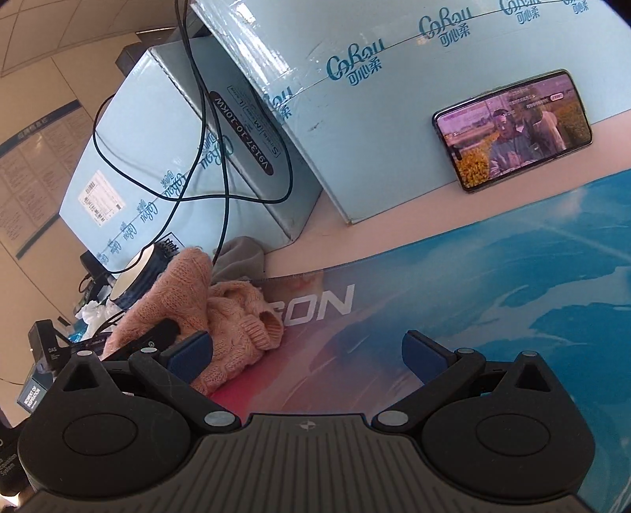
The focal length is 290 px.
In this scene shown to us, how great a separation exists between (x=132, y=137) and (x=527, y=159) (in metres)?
0.420

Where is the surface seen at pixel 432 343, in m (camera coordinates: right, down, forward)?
(0.050, 0.032, 0.106)

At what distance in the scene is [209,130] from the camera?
0.261 m

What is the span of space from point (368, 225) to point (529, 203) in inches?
5.99

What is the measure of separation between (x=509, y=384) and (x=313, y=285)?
0.199 meters

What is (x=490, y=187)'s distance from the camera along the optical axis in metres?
0.212

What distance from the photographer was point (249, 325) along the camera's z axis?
218 mm

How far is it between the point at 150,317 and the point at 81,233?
0.464m

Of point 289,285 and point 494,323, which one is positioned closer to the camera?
point 494,323

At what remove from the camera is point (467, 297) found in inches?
6.13

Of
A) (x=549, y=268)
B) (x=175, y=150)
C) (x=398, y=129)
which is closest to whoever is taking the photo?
(x=549, y=268)

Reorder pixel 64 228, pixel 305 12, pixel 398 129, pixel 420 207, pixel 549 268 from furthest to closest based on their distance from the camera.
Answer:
pixel 64 228
pixel 420 207
pixel 398 129
pixel 305 12
pixel 549 268

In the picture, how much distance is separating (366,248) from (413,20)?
0.671ft

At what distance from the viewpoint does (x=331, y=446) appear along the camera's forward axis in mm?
48

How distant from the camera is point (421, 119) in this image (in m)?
0.217

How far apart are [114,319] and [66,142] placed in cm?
204.9

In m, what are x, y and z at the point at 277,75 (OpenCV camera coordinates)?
(-0.023, -0.156, 0.209)

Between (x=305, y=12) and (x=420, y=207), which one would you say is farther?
(x=420, y=207)

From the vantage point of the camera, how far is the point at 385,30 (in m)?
0.173

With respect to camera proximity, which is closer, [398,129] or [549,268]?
[549,268]

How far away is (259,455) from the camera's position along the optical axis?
4.6cm

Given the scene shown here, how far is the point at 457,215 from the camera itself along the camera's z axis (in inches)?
8.45

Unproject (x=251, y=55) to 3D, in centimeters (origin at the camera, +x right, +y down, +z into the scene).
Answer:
(-4.5, -17.4, 19.9)
